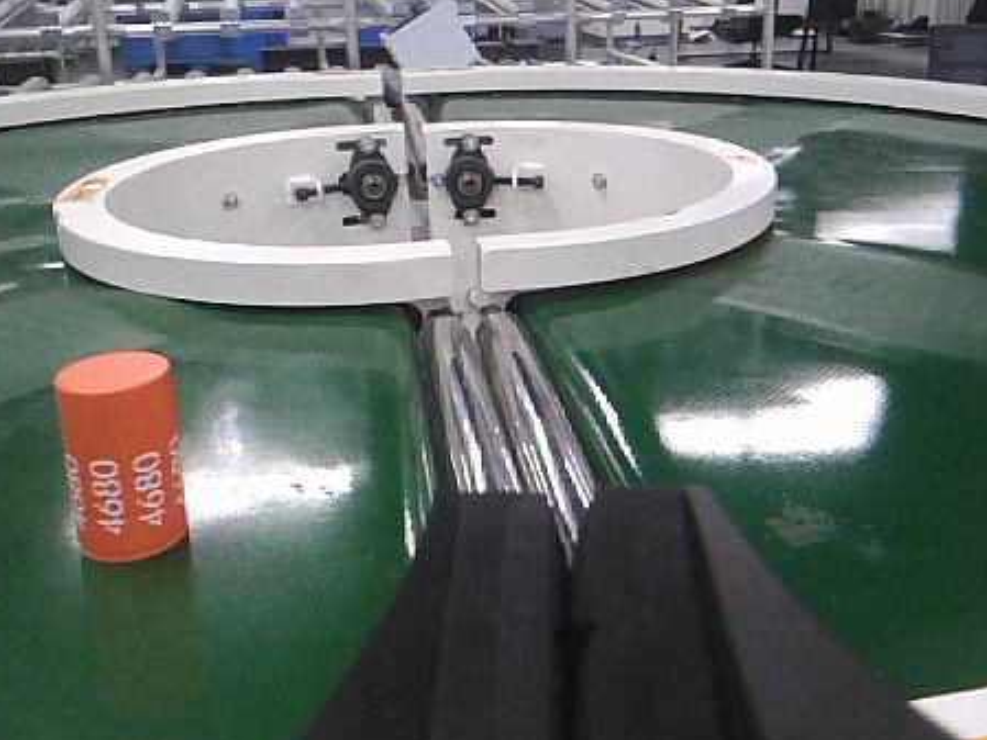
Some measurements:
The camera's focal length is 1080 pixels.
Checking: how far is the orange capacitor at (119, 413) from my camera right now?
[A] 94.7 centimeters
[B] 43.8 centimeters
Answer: [B]
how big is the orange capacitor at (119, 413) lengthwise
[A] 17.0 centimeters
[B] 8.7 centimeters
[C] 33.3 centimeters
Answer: [B]
